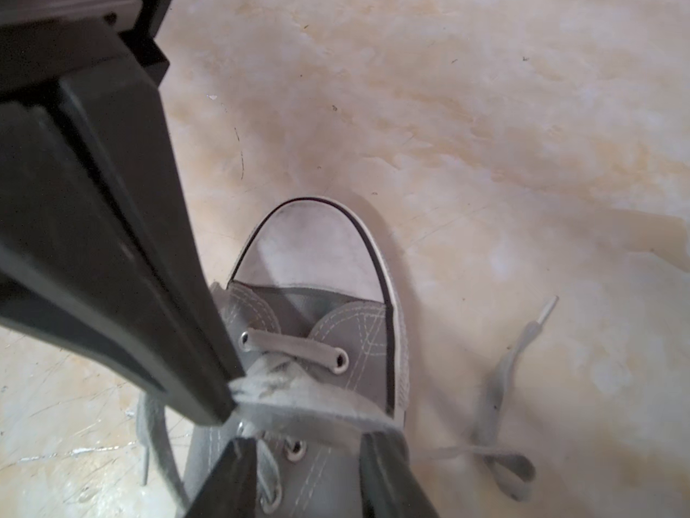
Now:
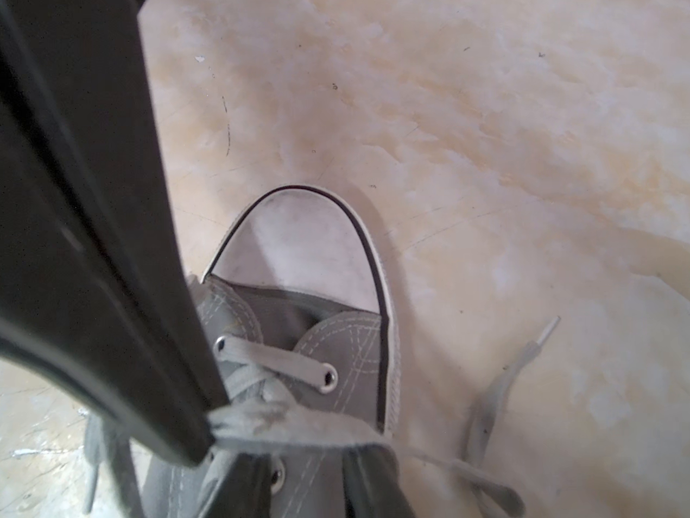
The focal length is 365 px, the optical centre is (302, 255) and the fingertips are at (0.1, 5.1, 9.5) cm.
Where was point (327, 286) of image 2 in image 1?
[334, 281]
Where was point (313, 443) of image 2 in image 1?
[314, 408]
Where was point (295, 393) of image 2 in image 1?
[311, 374]
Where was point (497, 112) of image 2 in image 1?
[486, 115]
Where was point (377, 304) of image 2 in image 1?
[381, 294]
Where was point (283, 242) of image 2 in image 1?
[293, 246]
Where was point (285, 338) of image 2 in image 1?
[300, 328]
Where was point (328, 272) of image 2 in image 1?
[334, 268]
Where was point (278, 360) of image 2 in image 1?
[294, 346]
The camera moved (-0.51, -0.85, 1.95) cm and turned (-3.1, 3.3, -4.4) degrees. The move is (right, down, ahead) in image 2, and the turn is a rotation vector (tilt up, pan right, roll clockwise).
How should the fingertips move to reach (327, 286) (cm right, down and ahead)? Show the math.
Match in image 1: (334, 281)
Lens distortion: small
Corrected for the turn = (334, 281) rotated by (3.1, -3.3, 4.4) degrees = (312, 263)
Shift in y = 263 - 286 = -23 px
Pixels from centre = 263 - 255 = 8 px
Depth = (focal length * move down - pixels from centre * move ahead) / shift = (365 * (-0.85) - 8 * 1.95) / (-23) = (-310.25 - 15.6) / (-23) = -325.85 / (-23) = 14.2 cm
Right of the camera = (x - centre x) * depth / focal length = (327 - 302) * 14.2 / 365 = 1.0 cm
Down from the camera = (y - centre y) * depth / focal length = (286 - 255) * 14.2 / 365 = 1.2 cm
Offset = (right, down, depth) - fingertips = (1.0, 1.2, 14.2) - (0.1, 5.1, 9.5) = (0.9, -3.9, 4.7) cm
Between the fingers? no
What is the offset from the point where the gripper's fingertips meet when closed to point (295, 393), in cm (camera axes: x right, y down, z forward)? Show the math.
Match in image 1: (311, 374)
Lens distortion: small
Corrected for the turn = (311, 374) rotated by (3.1, -3.3, 4.4) degrees = (282, 352)
Shift in y = 352 - 393 = -41 px
Pixels from centre = 352 - 255 = 97 px
Depth = (focal length * move down - pixels from centre * move ahead) / shift = (365 * (-0.85) - 97 * 1.95) / (-41) = (-310.25 - 189.15) / (-41) = -499.4 / (-41) = 12.2 cm
Right of the camera ≈ -0.3 cm
Down from the camera ≈ 4.3 cm
Offset = (right, down, depth) - fingertips = (-0.3, 4.3, 12.2) - (0.1, 5.1, 9.5) = (-0.4, -0.8, 2.7) cm
Between the fingers? no
